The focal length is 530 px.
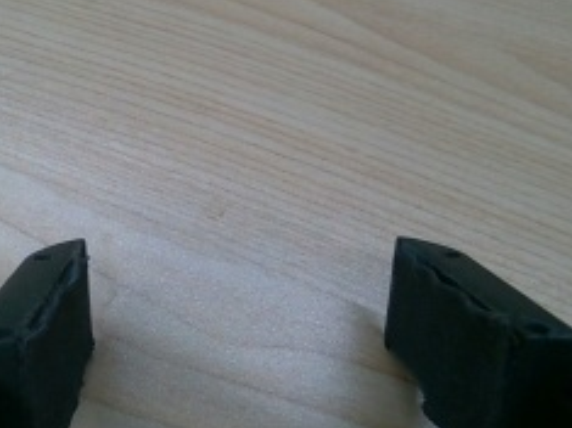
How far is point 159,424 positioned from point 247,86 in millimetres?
91

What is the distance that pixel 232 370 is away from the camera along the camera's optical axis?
10.2 centimetres

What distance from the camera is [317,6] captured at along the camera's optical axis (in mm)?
169

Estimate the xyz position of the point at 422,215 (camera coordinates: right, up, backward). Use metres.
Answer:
(0.031, 0.000, -0.130)

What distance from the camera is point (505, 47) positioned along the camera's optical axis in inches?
6.59

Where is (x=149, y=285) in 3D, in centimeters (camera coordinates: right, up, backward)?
(-2.9, -1.5, -11.0)

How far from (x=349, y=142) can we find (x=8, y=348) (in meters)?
0.102

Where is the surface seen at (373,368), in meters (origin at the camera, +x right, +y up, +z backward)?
(0.017, -0.031, -0.107)

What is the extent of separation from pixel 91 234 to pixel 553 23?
15.1 centimetres

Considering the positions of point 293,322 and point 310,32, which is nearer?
point 293,322

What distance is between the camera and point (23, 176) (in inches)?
4.72

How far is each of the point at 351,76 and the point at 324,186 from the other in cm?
4.0

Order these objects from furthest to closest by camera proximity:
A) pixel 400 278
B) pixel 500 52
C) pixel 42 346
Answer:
pixel 500 52 → pixel 400 278 → pixel 42 346

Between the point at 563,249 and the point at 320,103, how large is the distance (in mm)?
66

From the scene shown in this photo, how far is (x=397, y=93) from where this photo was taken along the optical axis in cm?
15.2

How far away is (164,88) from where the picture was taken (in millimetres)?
142

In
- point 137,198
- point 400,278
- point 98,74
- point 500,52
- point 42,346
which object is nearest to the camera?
point 42,346

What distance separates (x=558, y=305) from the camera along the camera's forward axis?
12.2 cm

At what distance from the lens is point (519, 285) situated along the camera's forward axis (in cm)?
12.3

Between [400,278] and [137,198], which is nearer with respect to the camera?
[400,278]

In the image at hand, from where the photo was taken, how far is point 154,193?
123 millimetres

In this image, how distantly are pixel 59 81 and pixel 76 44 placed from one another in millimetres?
15

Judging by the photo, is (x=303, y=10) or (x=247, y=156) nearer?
(x=247, y=156)
